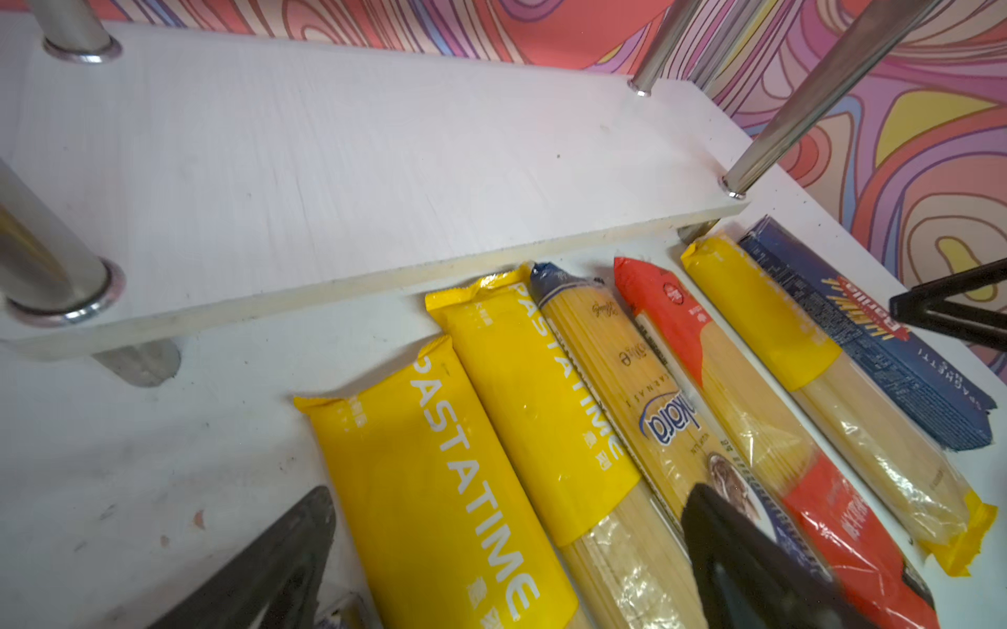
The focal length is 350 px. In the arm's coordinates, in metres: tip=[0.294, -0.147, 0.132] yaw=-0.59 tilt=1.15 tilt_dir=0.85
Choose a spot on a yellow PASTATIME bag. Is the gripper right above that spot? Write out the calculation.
Yellow PASTATIME bag: at (459, 560)
Where the gripper would land: (447, 549)
Offset right in the picture ≈ 0.006 m
Offset up in the picture ≈ -0.003 m
Picture right, in the arm's axes = (cos(yaw), sin(yaw)) = (cos(-0.59), sin(-0.59)) = (0.831, -0.556)
Picture up, in the arm's axes = (-sin(yaw), cos(yaw)) = (0.556, 0.831)
Move = offset right * picture right + offset up * picture up = 0.006 * (0.831, -0.556) + (-0.003) * (0.556, 0.831) = (0.003, -0.006) m
Target = tip + move = (0.294, -0.147) + (0.003, -0.006) = (0.297, -0.153) m
Distance to move = sqrt(0.003^2 + (-0.006)^2) = 0.007 m
Lined up (within 0.02 m)? 0.007 < 0.02, so yes
